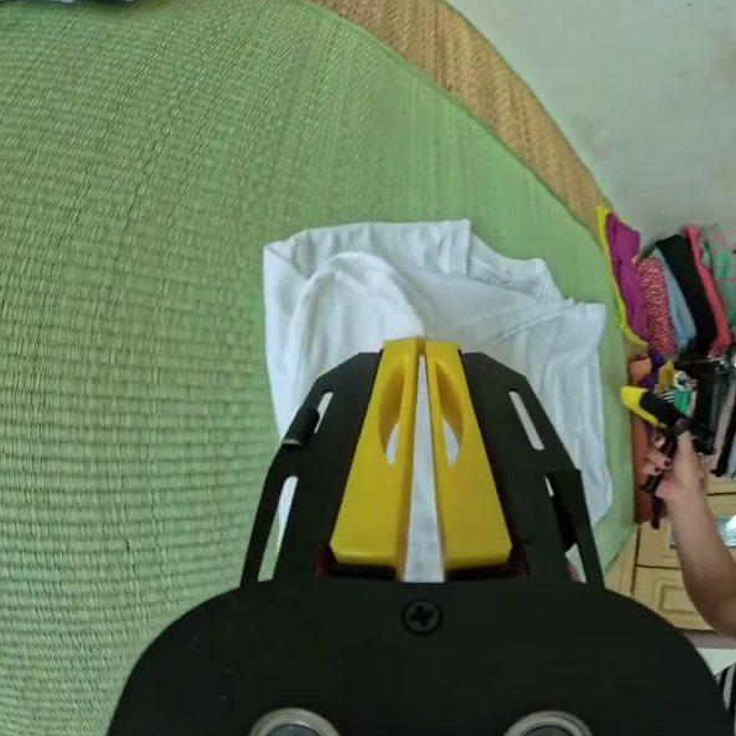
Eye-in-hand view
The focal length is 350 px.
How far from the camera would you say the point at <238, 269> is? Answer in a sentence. The point at <238, 269> has a depth from the camera of 0.204 metres.
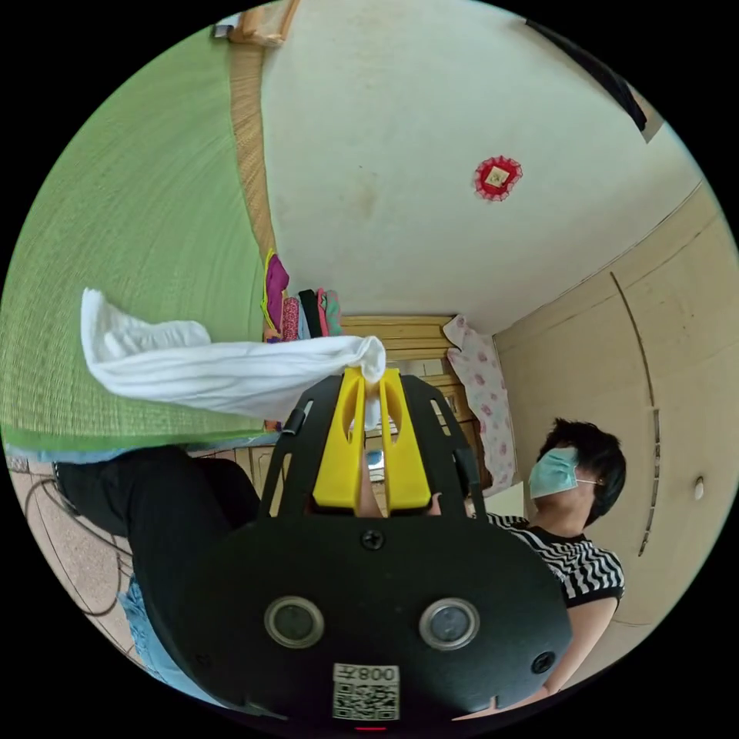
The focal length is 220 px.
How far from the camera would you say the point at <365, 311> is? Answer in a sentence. The point at <365, 311> has a depth from the camera of 1.996 metres.
